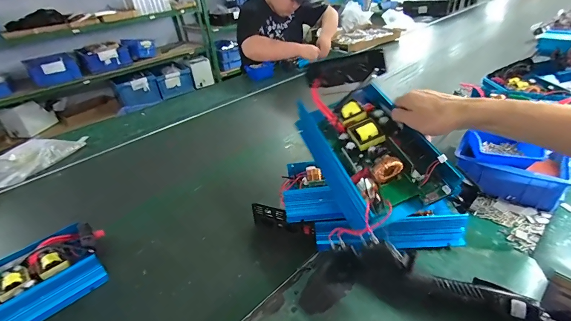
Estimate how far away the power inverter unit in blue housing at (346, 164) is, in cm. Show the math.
Opposite edges: (352, 97), (412, 215)
Actual span ≈ 21.5 cm
Apparent span = √((412 − 352)² + (215 − 97)²) = 132 px
Focal length ≈ 300 px
Distance = focal length × actual span / apparent span = 300 × 21.5 / 132 = 48.9 cm
